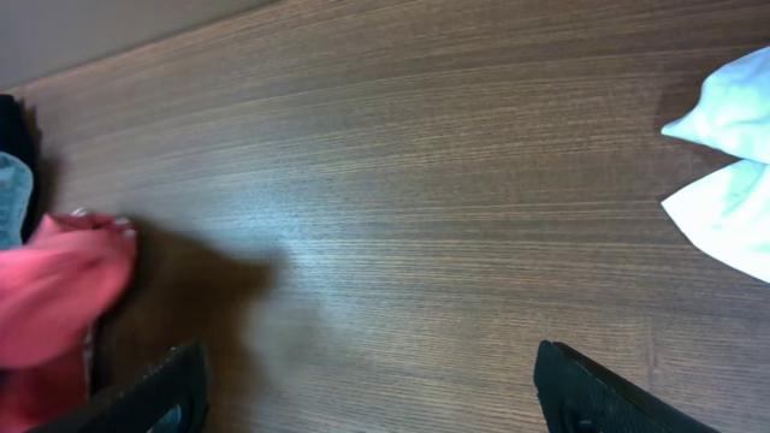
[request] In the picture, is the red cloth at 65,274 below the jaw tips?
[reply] No.
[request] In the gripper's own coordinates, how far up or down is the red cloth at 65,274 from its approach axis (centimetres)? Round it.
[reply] The TCP, moving up or down in the gripper's own frame to center on the red cloth at 65,274, needs to go 7 centimetres down.
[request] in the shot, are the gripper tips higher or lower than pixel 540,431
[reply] The gripper tips are higher in the shot.
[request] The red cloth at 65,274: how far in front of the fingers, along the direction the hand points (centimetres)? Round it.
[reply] Depth-wise, along the approach, the red cloth at 65,274 lies in front of the fingers by 15 centimetres.
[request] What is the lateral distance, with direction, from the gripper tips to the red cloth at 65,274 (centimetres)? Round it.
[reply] Taken left-right from the claw, the red cloth at 65,274 is located 21 centimetres to the left.
